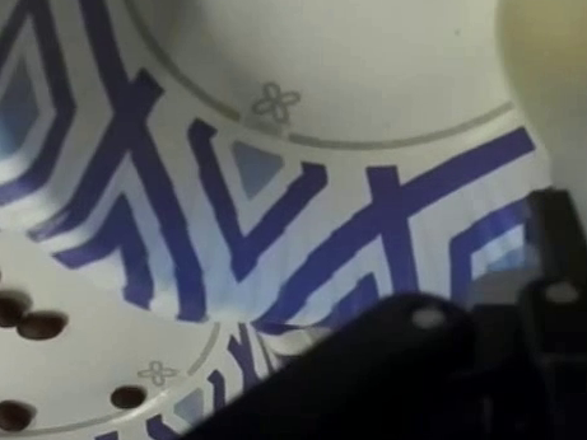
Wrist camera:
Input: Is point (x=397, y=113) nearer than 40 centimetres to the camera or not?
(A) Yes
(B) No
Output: (A)
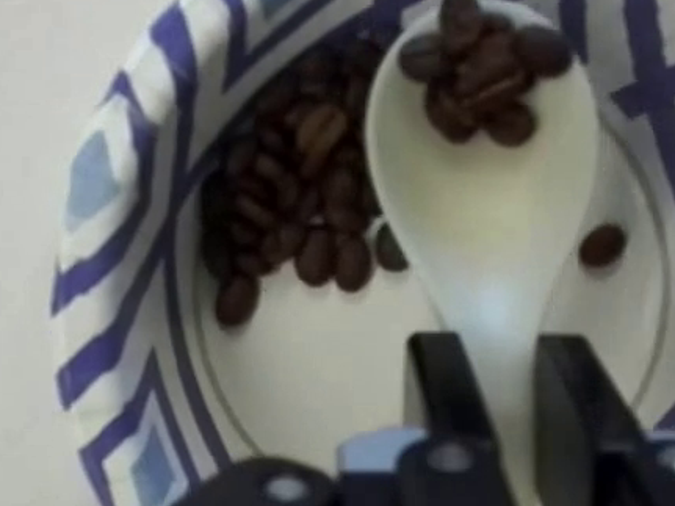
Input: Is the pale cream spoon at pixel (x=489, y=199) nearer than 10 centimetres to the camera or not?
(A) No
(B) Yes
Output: (A)
